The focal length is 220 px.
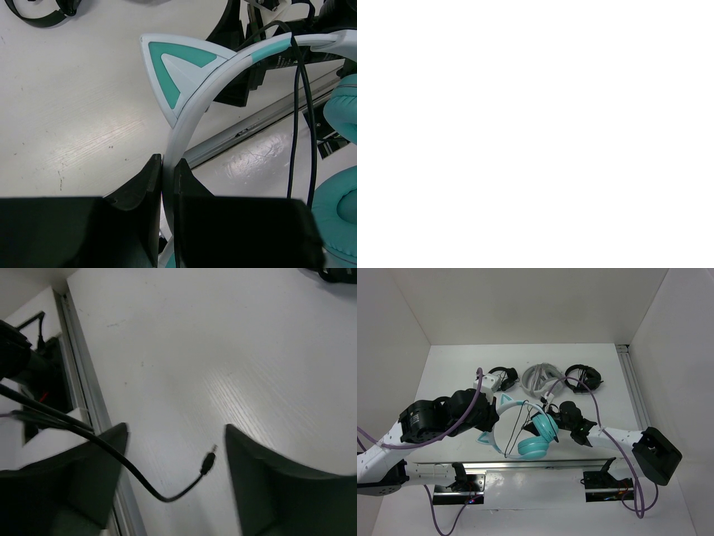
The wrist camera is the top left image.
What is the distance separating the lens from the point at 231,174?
484mm

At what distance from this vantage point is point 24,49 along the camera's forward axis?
1.435 feet

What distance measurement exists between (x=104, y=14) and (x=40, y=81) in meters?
0.192

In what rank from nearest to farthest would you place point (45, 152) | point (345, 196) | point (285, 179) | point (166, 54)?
point (166, 54)
point (345, 196)
point (45, 152)
point (285, 179)

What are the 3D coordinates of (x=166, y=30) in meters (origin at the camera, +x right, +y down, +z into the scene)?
(-0.026, -0.228, 0.470)

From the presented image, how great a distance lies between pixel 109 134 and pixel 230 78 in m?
0.378

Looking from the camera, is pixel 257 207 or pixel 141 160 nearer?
pixel 257 207

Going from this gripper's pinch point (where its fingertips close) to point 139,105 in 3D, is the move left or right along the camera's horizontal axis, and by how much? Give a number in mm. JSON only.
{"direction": "left", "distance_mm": 77}

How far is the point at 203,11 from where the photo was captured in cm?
47.9

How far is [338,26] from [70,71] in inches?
17.61

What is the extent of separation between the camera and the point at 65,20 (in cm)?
44.6

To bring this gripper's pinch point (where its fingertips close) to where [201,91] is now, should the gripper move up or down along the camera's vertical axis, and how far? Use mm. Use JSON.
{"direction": "up", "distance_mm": 41}

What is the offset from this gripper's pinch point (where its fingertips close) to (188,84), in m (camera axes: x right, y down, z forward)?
(0.012, -0.045, -0.028)

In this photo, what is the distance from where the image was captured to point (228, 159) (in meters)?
0.483

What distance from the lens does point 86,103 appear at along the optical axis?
17.80 inches

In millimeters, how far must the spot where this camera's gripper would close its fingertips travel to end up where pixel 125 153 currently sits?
332

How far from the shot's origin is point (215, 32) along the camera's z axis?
30.9 centimetres

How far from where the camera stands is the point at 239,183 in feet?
1.595

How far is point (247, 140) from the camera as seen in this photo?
48.8 cm

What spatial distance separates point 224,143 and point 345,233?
1.150 feet

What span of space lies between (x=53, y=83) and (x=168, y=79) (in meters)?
0.415

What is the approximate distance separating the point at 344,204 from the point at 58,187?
0.471 m

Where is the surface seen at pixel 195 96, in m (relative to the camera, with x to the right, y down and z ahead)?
(0.009, -0.022, 0.122)

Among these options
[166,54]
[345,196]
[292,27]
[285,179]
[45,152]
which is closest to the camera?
[166,54]

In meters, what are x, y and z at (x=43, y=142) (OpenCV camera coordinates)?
(-0.275, 0.013, 0.443)

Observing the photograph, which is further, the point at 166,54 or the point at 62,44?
the point at 62,44

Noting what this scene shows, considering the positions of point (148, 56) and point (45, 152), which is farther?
point (45, 152)
